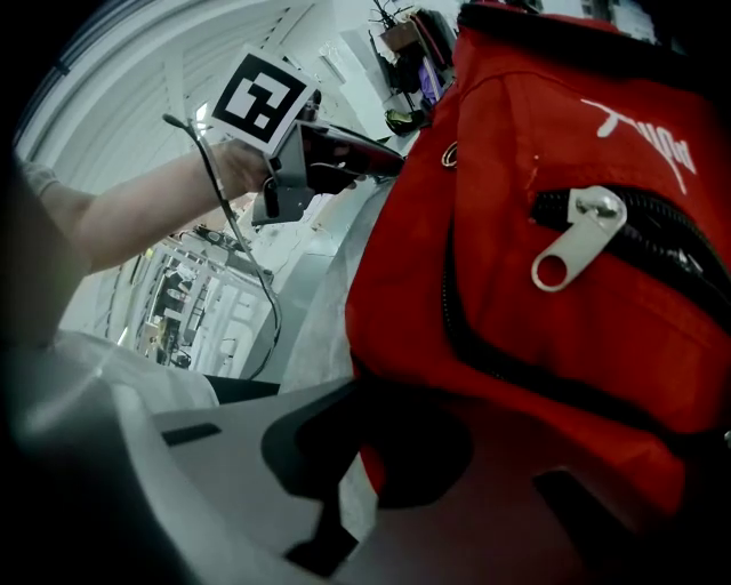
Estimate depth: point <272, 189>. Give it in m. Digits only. 0.138
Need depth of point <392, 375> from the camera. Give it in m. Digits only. 0.097
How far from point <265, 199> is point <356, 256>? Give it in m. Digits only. 0.111
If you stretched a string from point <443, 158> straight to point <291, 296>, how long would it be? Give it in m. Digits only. 1.748
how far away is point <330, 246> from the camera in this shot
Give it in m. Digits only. 1.661
